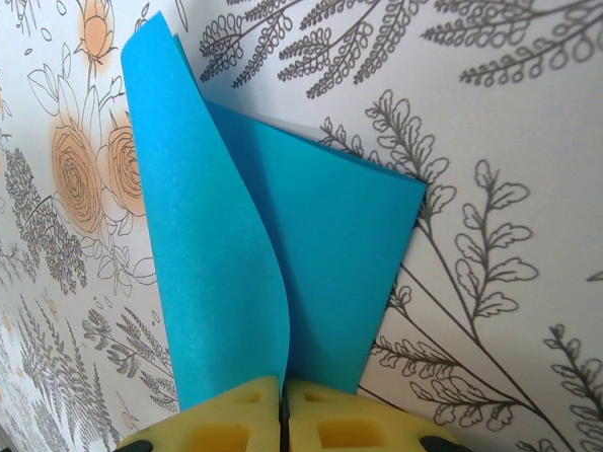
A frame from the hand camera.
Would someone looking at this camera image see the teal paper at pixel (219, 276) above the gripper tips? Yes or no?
yes

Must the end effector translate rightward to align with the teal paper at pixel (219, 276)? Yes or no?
no

